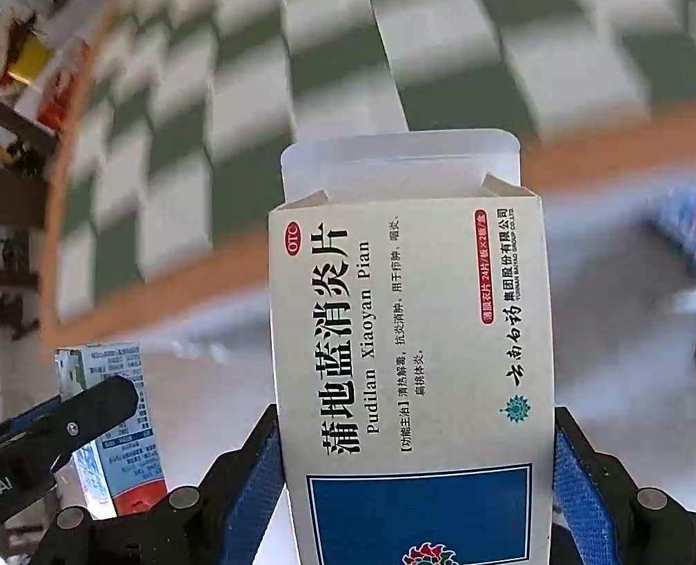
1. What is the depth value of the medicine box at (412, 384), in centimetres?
10 cm.
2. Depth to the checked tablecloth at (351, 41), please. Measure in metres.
0.27 m.
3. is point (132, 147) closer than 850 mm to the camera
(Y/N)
Y.
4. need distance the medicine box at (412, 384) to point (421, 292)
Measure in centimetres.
2 cm.
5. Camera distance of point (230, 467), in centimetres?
9 cm.
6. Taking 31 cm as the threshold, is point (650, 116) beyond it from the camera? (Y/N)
N.
